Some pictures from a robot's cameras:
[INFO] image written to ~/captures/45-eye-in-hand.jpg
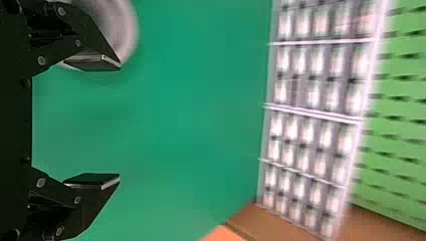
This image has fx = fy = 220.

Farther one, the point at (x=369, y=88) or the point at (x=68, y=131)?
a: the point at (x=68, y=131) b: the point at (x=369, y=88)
b
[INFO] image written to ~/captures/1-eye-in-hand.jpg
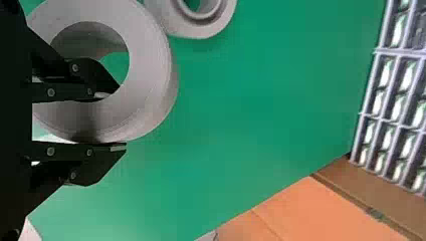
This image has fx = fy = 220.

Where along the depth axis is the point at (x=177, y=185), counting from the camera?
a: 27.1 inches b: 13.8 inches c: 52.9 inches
b
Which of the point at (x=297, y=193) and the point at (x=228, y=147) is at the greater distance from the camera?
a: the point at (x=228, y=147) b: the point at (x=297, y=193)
b
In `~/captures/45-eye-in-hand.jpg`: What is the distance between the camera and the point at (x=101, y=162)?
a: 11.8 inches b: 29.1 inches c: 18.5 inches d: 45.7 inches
a
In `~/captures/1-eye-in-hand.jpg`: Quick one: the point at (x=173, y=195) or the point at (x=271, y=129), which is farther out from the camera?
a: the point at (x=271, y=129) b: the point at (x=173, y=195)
a
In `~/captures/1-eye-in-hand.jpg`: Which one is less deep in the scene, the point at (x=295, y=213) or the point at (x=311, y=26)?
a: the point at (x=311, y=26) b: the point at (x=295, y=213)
a
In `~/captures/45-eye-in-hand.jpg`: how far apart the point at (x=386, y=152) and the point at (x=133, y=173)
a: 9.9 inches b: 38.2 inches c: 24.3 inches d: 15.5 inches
c
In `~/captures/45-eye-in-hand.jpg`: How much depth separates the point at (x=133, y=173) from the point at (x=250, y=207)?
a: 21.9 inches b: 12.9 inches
b
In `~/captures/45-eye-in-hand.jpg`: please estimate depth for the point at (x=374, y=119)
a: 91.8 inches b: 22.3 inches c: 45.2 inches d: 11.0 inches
b
